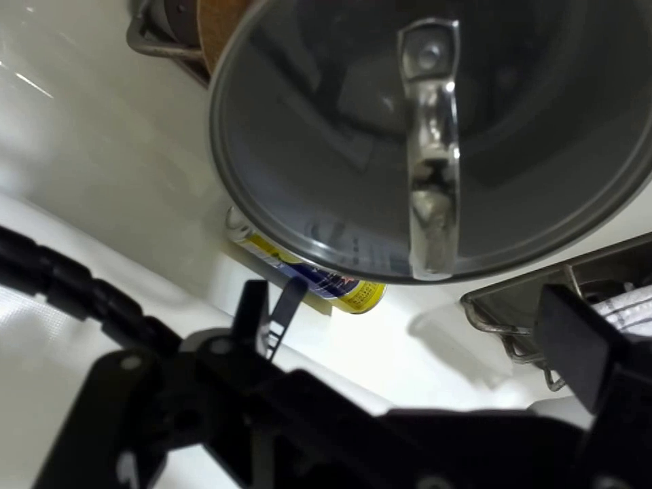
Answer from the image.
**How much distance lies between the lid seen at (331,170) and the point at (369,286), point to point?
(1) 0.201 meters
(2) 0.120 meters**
1

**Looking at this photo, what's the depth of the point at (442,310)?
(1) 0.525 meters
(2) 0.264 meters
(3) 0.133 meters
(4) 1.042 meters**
1

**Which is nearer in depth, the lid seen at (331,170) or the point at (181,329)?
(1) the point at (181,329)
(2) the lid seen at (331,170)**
2

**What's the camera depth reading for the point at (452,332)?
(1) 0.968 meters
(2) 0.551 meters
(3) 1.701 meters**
2

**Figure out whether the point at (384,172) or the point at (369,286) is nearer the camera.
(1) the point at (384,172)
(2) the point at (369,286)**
1

